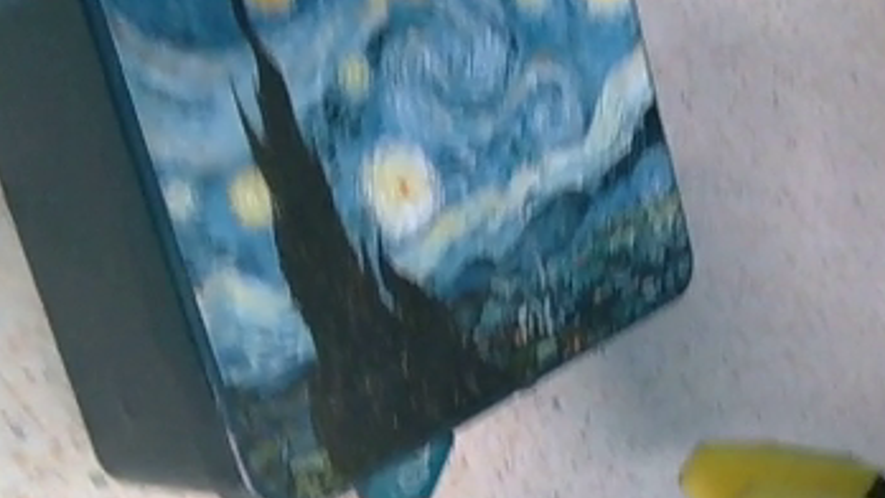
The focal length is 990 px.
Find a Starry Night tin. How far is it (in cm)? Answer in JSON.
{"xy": [334, 163], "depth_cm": 22.3}
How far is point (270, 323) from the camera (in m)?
0.208
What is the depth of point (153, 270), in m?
0.197
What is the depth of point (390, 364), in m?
0.231
